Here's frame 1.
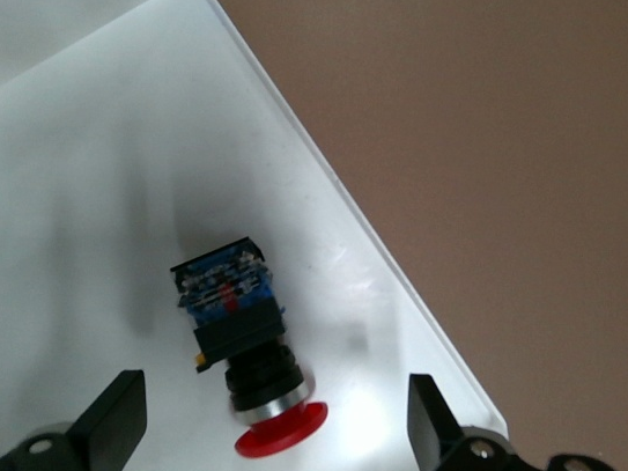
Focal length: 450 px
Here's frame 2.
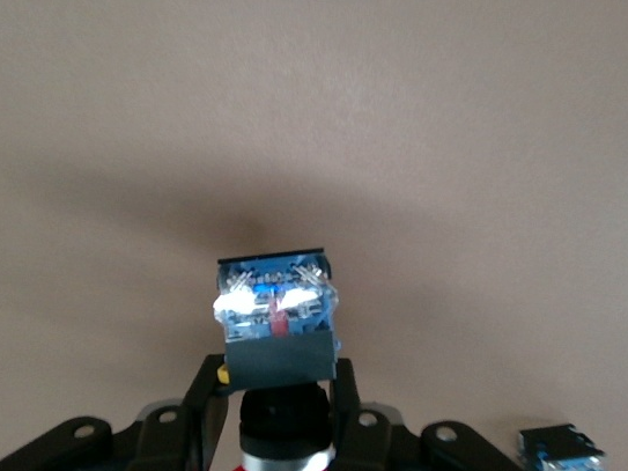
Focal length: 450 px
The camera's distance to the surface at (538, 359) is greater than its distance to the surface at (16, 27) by 4.6 centimeters.
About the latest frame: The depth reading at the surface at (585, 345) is 25.4 centimeters.
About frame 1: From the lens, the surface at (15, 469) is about 10.0 centimeters away.
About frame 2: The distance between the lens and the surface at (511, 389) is 25.7 centimeters.
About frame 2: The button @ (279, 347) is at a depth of 13.4 centimeters.
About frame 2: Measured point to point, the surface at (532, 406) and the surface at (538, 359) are 2.9 centimeters apart.
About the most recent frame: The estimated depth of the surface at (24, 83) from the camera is 21.3 centimeters.
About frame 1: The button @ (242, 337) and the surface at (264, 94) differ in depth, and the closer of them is the button @ (242, 337).
